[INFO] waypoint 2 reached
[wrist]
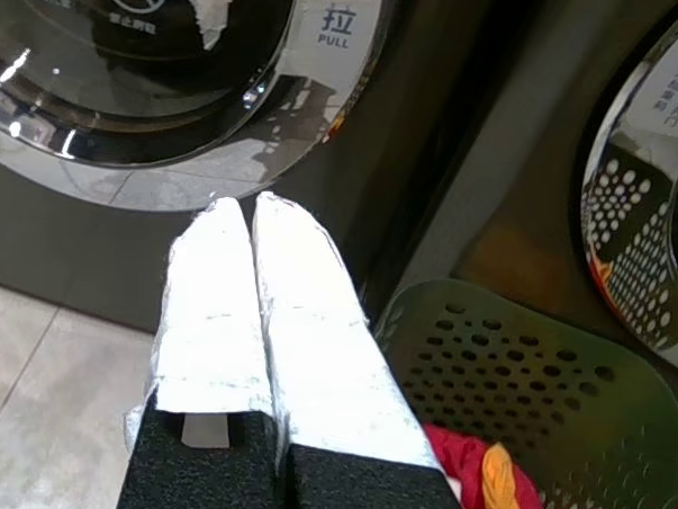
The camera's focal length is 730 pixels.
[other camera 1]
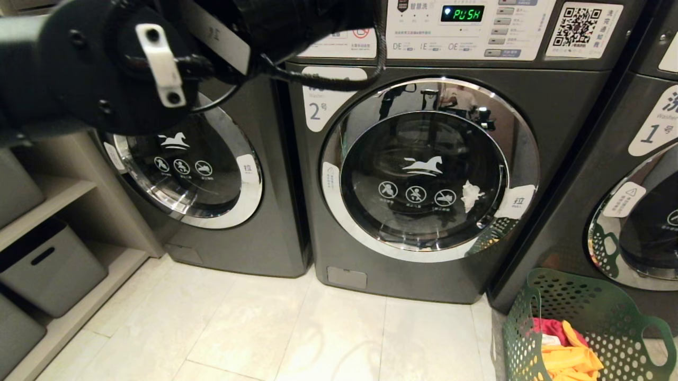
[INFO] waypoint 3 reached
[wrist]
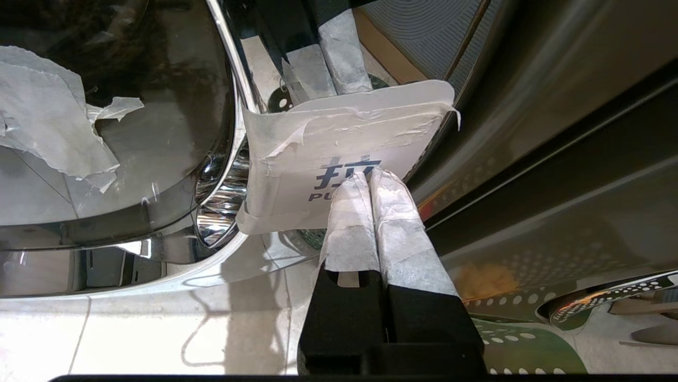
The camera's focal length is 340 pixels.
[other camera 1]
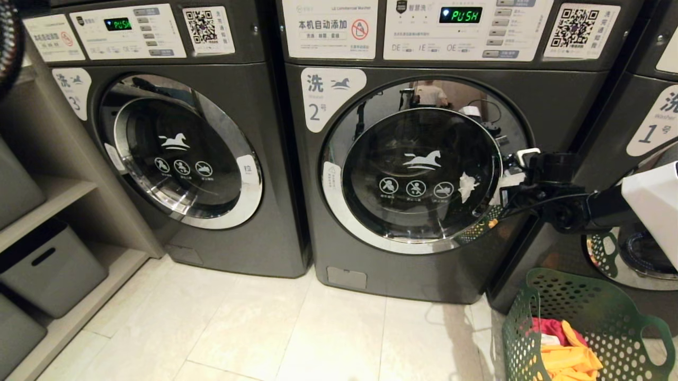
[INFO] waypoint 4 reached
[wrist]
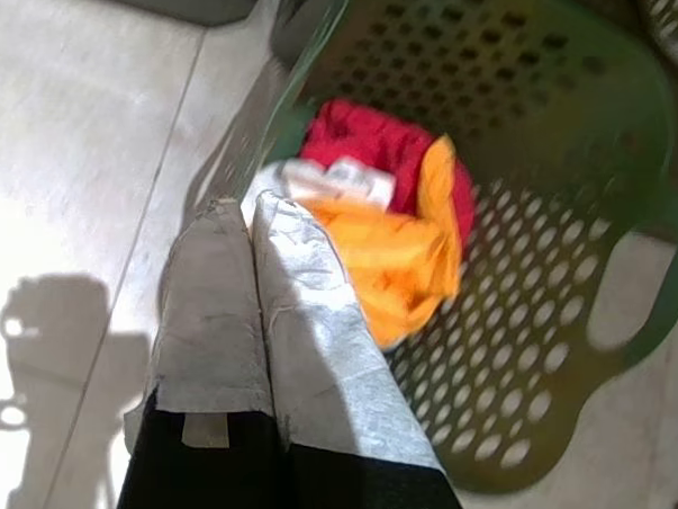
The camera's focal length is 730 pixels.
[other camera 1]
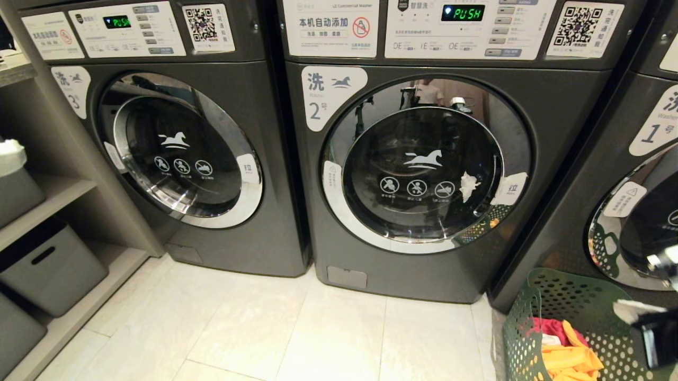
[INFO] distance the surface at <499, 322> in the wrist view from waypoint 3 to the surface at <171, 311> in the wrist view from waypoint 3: 54.9 cm
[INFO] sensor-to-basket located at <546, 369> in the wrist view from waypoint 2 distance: 84.0 cm
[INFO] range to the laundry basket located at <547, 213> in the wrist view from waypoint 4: 70.5 cm
